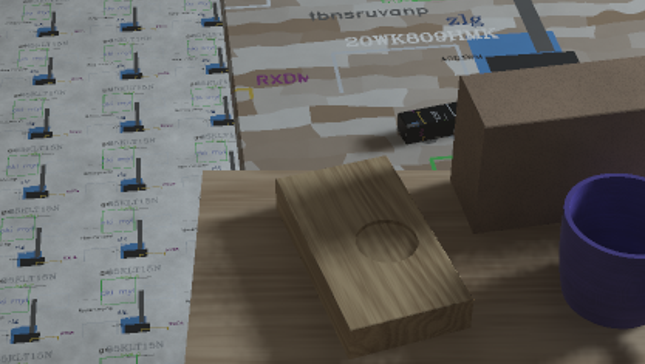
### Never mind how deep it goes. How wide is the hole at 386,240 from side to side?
Approx. 39 mm

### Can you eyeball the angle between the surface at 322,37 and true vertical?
Approx. 90°

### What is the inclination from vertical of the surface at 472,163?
Approx. 0°

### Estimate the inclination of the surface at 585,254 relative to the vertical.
Approx. 1°

